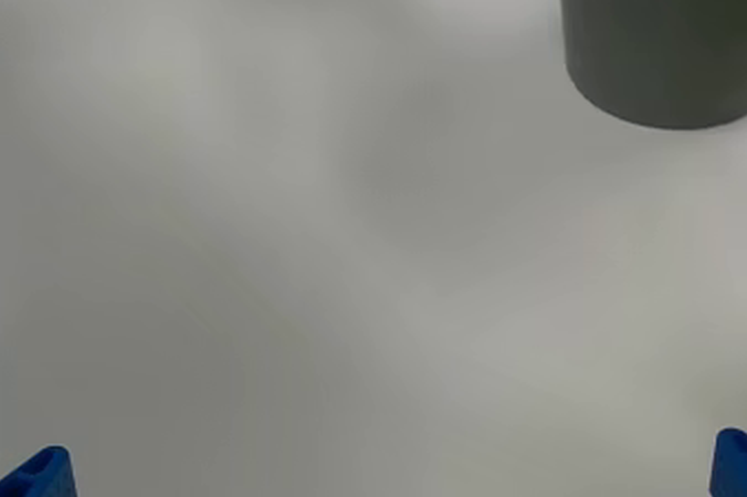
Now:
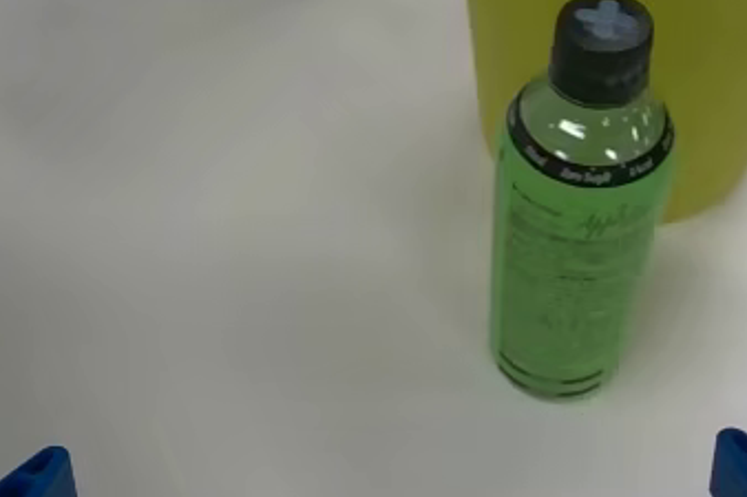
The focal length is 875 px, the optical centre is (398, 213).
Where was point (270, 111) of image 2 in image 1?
[606, 264]
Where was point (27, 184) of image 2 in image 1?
[368, 265]
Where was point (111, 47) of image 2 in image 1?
[473, 152]
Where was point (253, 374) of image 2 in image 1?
out of view
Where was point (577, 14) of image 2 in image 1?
out of view
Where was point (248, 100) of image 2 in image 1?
[588, 245]
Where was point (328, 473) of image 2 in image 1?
out of view
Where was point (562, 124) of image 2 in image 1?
out of view
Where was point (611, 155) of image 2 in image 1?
out of view
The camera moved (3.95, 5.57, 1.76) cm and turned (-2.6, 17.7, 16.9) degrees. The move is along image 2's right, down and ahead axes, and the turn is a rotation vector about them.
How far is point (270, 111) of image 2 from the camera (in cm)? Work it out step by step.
Match in image 1: (606, 264)
Lens distortion: small
Corrected for the turn = (606, 264) rotated by (2.6, -17.7, -16.9) degrees = (335, 202)
Parallax in y = 202 - 111 = 91 px
Pixels from centre = 202 - 213 = -11 px
Depth = (focal length * move down - pixels from centre * move ahead) / parallax = (875 * 5.57 - (-11) * 1.76) / 91 = (4873.75 - (-19.36)) / 91 = 4893.11 / 91 = 53.8 cm
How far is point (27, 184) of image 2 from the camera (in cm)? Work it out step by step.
Match in image 1: (368, 265)
Lens distortion: small
Corrected for the turn = (368, 265) rotated by (2.6, -17.7, -16.9) degrees = (102, 276)
Parallax in y = 276 - 184 = 92 px
Pixels from centre = 276 - 213 = 63 px
Depth = (focal length * move down - pixels from centre * move ahead) / parallax = (875 * 5.57 - 63 * 1.76) / 92 = (4873.75 - 110.88) / 92 = 4762.87 / 92 = 51.8 cm
